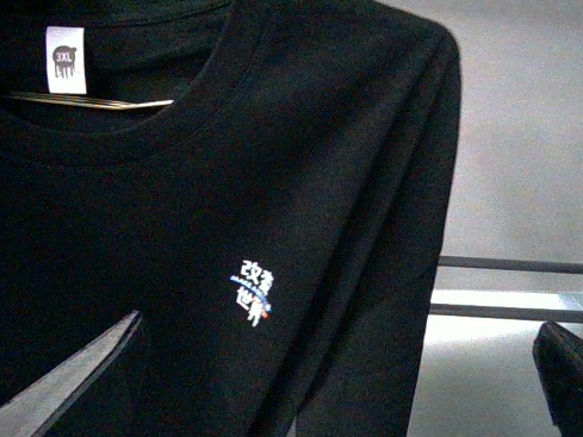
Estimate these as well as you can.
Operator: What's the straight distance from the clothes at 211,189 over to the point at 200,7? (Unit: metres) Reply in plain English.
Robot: I'd say 0.091 metres.
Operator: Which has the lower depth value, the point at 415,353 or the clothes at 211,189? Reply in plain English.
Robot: The closer one is the clothes at 211,189.
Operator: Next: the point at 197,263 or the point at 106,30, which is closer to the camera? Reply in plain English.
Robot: The point at 106,30 is nearer.
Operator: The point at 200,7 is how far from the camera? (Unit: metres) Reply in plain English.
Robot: 0.240 metres or so.
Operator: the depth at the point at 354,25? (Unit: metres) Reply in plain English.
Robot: Estimated at 0.243 metres.
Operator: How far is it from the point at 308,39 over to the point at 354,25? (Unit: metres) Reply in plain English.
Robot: Estimated: 0.026 metres.
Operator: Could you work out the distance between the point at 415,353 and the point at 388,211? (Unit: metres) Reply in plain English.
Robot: It's about 0.112 metres.
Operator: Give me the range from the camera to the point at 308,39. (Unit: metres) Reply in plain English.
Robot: I'd say 0.237 metres.
